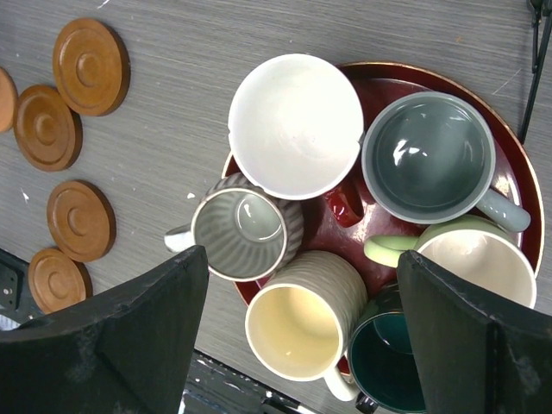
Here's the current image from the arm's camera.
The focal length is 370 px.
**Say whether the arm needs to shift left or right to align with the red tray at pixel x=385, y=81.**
Right, judging by the image.

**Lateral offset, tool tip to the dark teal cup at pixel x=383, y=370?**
About 0.070 m right, I think.

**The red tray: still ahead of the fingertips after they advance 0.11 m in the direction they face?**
Yes.

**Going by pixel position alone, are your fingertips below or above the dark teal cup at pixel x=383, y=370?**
In the picture, the fingertips are above the dark teal cup at pixel x=383, y=370.

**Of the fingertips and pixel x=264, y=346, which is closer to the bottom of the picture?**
Pixel x=264, y=346 is closer to the bottom edge than the fingertips.

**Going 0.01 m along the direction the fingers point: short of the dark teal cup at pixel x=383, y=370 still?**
Yes.

